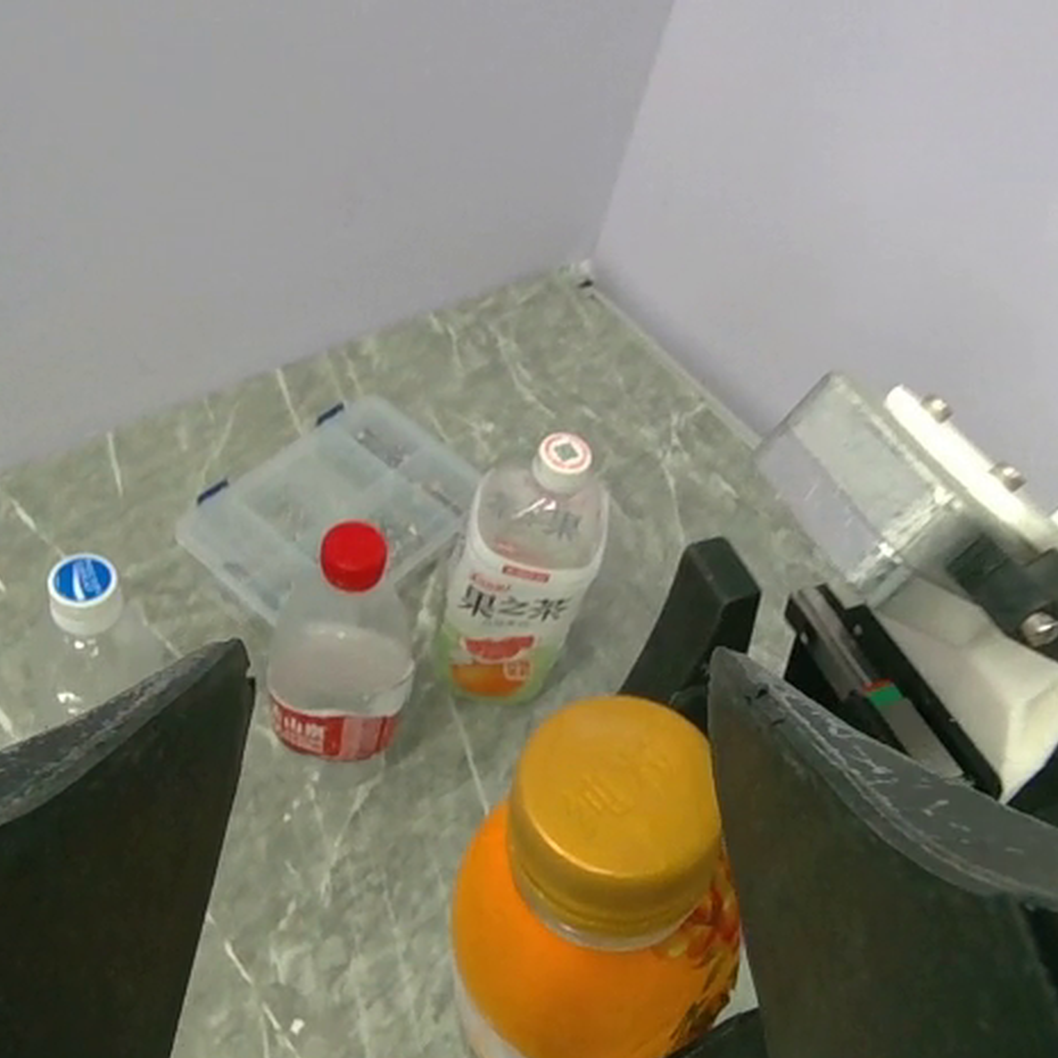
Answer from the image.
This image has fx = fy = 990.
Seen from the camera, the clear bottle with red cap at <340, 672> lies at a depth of 52.7 centimeters.
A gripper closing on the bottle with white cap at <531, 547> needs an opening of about 7.8 centimeters.
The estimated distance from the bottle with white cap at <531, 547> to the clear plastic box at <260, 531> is 23.4 centimeters.
